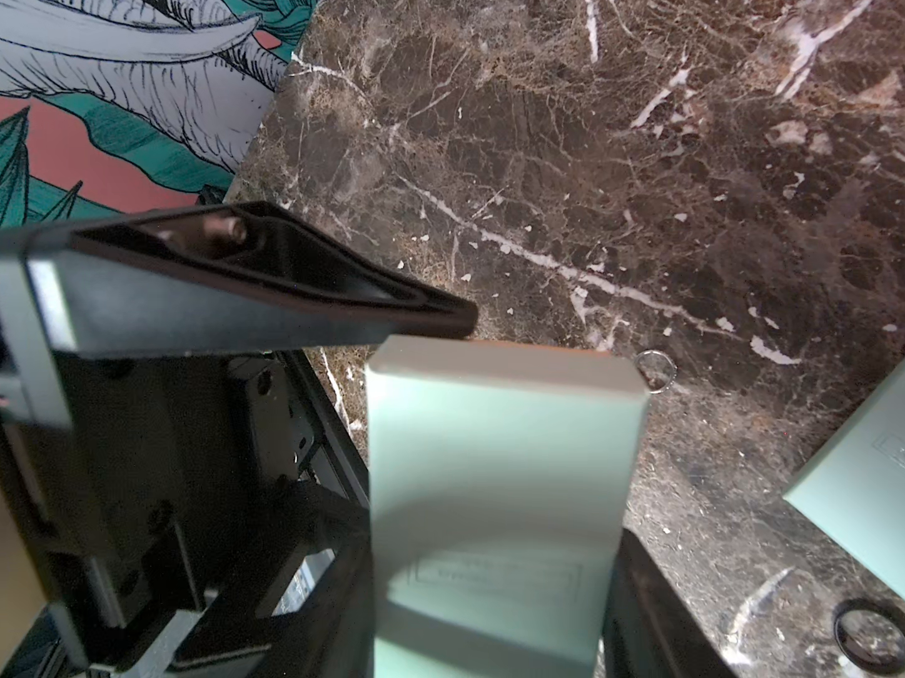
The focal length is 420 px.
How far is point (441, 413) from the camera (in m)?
0.078
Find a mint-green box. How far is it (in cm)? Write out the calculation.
Position in the image: (505, 481)
Edge pixels: (370, 508), (625, 508)
Apparent size = 625 - 370 = 255 px
Actual size: about 5.0 cm
Distance = focal length * actual size / apparent size = 420 * 5.0 / 255 = 8.2 cm
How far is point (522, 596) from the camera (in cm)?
8.6
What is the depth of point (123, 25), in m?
0.442
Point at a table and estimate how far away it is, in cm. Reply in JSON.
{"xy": [732, 156], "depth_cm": 22.3}
